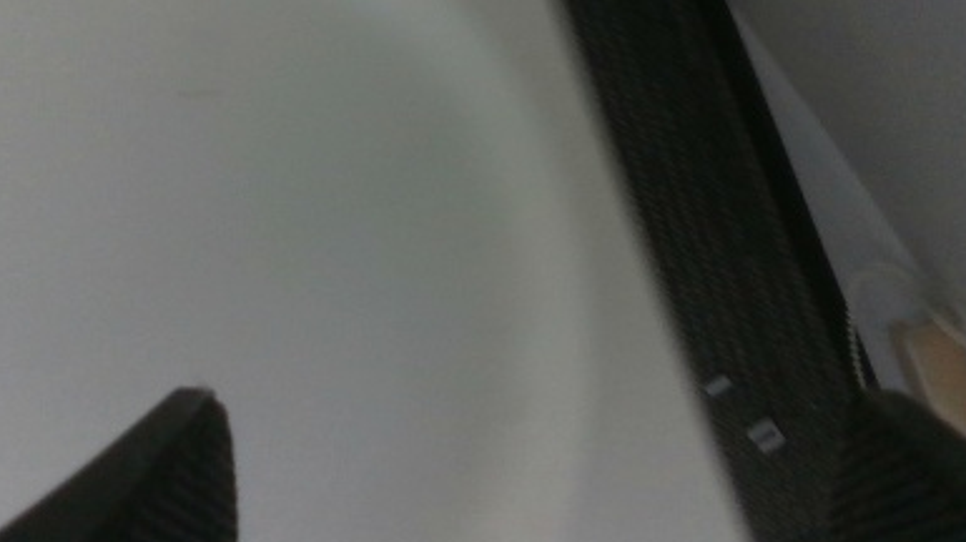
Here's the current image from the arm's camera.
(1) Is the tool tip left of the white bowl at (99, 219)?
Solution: no
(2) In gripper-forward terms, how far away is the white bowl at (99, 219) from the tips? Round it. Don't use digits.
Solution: ten centimetres
